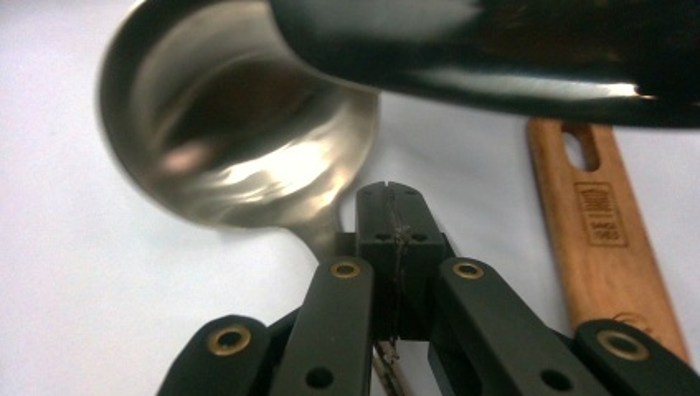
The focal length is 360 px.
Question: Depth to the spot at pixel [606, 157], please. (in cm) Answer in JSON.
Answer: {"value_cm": 11}

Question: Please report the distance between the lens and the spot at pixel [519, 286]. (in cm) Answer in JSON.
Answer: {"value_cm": 11}

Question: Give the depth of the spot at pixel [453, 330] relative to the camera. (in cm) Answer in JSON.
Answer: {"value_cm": 7}

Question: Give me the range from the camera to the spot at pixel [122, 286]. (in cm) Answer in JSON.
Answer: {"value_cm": 11}

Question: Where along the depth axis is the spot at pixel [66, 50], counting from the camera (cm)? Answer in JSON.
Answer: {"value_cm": 16}

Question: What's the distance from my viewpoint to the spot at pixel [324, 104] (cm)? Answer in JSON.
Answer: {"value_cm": 12}

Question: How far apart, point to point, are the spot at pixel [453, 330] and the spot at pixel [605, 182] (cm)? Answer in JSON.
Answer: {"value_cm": 8}

